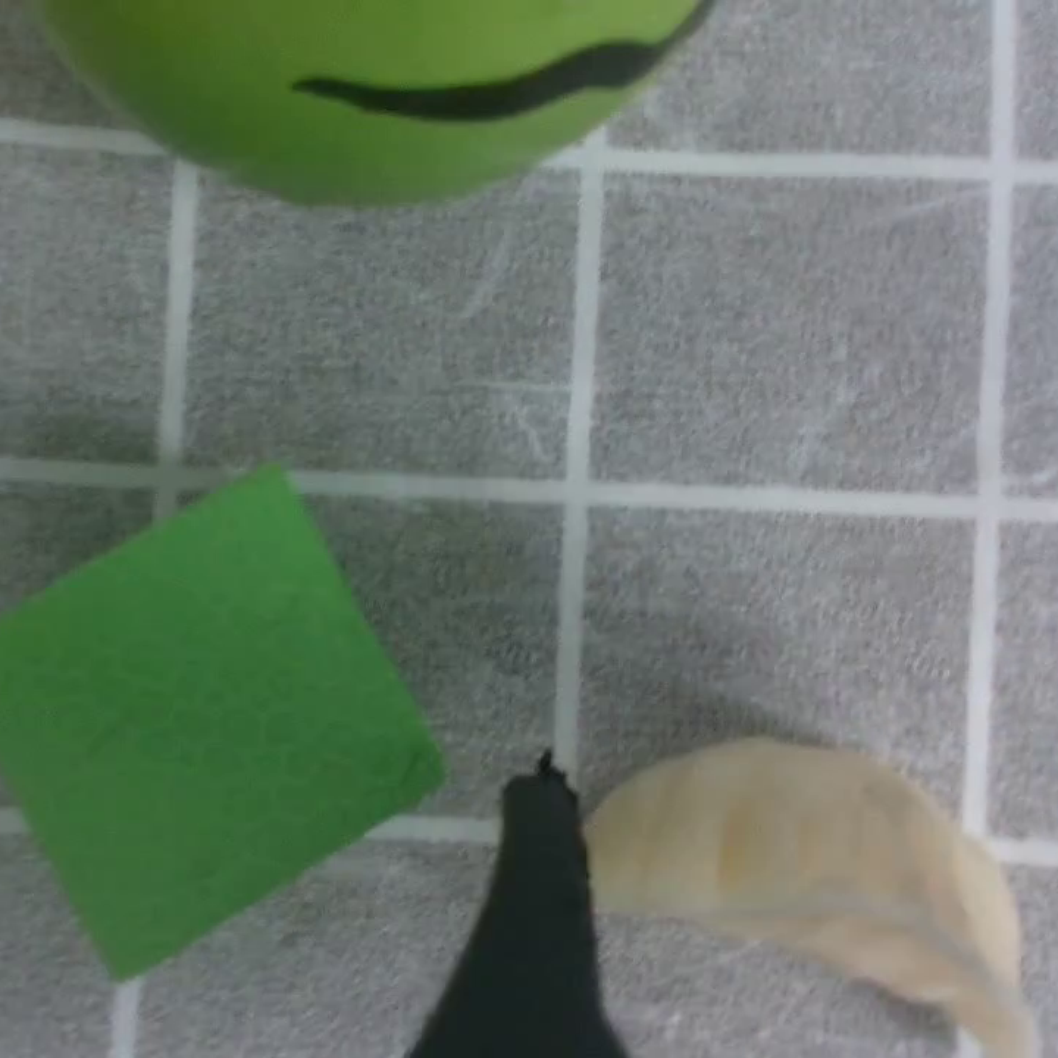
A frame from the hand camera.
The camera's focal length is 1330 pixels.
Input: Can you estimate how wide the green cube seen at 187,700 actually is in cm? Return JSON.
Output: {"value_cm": 3.5}
